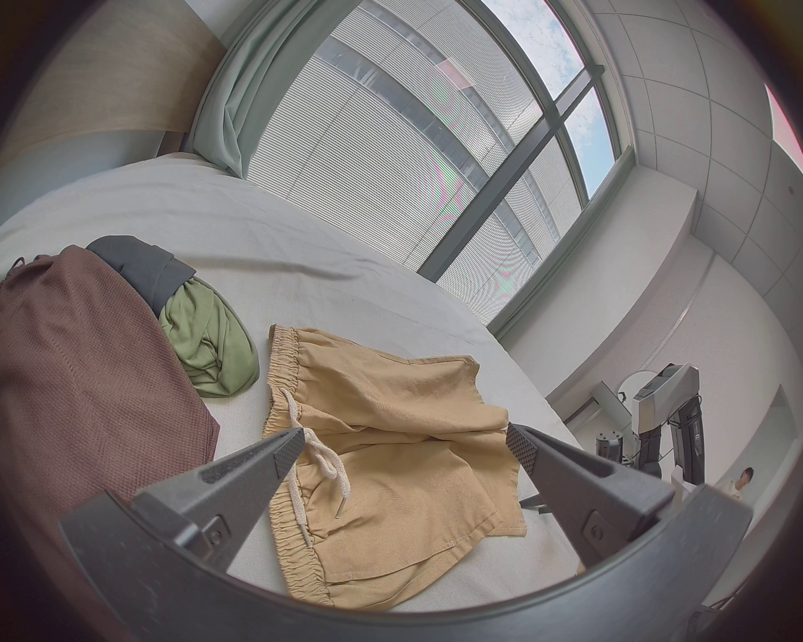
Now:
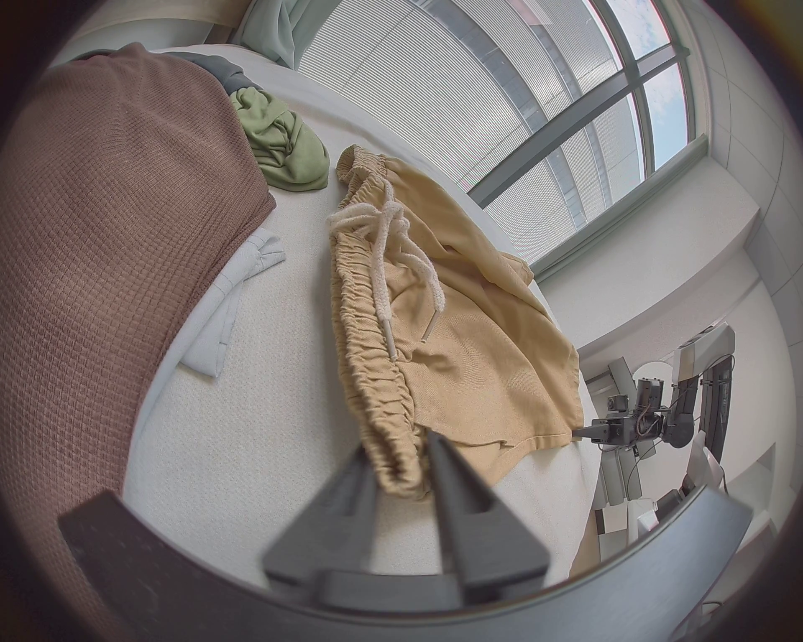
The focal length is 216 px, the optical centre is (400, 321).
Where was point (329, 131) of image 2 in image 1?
[264, 280]
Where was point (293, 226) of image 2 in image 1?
[235, 439]
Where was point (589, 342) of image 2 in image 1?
[567, 377]
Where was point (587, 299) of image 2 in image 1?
[554, 337]
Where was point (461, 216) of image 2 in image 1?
[363, 398]
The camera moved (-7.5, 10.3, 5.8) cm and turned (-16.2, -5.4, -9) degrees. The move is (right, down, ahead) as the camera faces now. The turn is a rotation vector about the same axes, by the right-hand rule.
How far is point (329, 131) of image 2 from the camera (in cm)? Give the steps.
In image 1: (264, 280)
Lens distortion: too large to triangulate
Depth ≈ 26.3 cm
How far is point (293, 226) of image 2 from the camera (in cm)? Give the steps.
In image 1: (235, 439)
Lens distortion: too large to triangulate
Depth ≈ 13.2 cm
